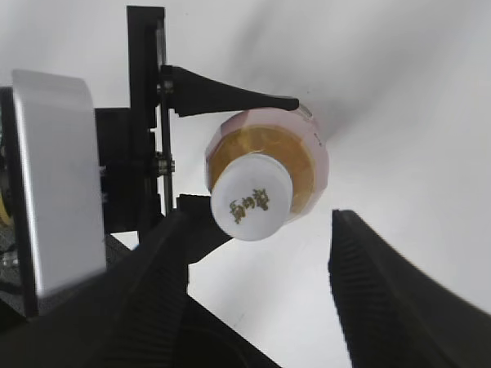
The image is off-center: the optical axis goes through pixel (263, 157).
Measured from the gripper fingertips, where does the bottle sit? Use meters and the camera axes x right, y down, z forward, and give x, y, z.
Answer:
[0.002, -0.026, 0.050]
